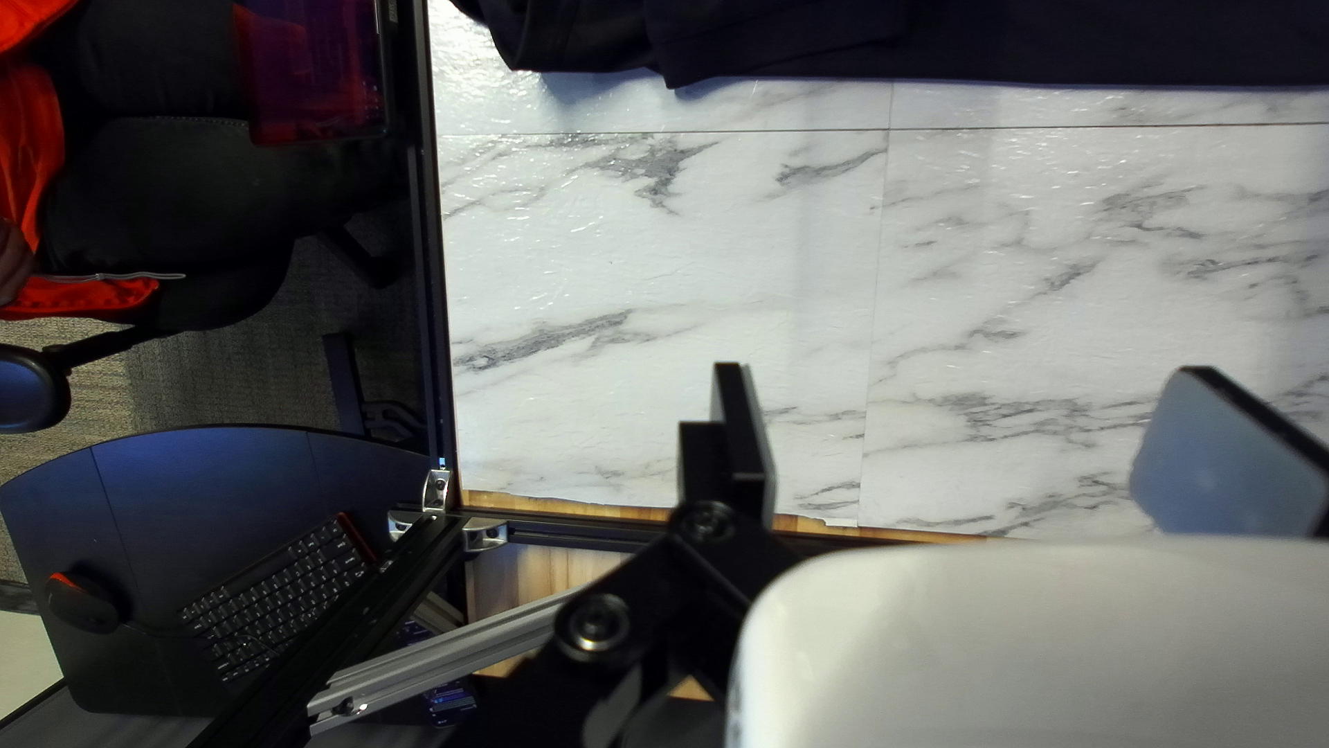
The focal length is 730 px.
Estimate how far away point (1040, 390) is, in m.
0.487
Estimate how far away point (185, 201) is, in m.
0.899
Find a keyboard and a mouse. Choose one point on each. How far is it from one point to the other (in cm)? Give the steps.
Keyboard: pixel (251, 613), depth ≈ 87.9 cm
Mouse: pixel (80, 601), depth ≈ 92.2 cm
Difference across the image ≈ 23.9 cm
Depth difference = 92.2 - 87.9 = 4.3 cm
Straight-line distance = sqrt(difference across the image^2 + depth difference^2) = sqrt(23.9^2 + 4.3^2) = 24.3 cm
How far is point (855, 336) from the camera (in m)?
0.499
